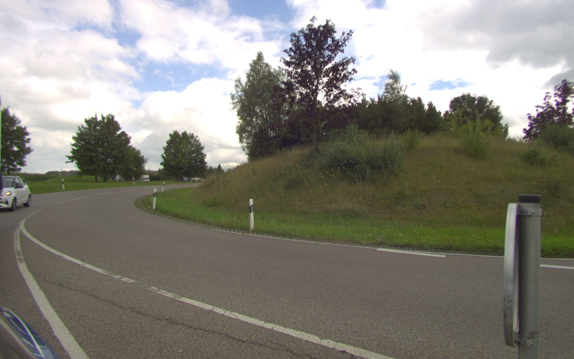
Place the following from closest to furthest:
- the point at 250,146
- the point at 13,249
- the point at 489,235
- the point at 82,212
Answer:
1. the point at 13,249
2. the point at 489,235
3. the point at 82,212
4. the point at 250,146

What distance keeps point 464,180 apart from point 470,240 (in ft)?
19.7

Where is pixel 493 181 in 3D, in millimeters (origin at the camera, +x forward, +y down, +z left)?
(14043, 90, -8978)

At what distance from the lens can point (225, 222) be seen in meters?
12.6

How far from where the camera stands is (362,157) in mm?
16096

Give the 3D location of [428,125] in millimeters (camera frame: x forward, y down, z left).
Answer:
(26991, -4404, -11872)

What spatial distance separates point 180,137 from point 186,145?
221cm

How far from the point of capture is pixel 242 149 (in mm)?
30186

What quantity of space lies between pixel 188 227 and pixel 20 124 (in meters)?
34.9

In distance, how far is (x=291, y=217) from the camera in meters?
14.0

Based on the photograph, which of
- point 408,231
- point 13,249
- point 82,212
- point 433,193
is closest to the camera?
point 13,249

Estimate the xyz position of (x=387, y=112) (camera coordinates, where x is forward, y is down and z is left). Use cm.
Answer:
(2766, -565, -868)

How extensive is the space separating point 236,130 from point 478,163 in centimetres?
2038

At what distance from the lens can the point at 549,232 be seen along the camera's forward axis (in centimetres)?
1089

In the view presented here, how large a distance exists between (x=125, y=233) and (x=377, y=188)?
33.9ft

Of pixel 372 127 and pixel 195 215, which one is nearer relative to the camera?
pixel 195 215

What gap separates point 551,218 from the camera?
11508 mm

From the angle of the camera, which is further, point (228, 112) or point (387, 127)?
point (228, 112)

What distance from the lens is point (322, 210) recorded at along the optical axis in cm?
1389

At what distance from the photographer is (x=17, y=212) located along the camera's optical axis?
45.1 ft

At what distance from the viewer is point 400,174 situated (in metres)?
15.0

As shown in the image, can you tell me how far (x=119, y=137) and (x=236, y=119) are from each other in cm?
3102

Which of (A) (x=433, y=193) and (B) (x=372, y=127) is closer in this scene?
(A) (x=433, y=193)
